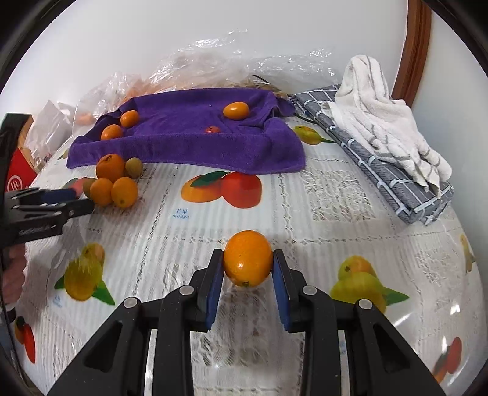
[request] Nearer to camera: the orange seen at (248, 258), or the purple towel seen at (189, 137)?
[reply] orange
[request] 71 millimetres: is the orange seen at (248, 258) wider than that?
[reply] No
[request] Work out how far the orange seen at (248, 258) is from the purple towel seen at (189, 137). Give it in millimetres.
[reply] 158
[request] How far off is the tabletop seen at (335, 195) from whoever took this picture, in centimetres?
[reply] 18.9
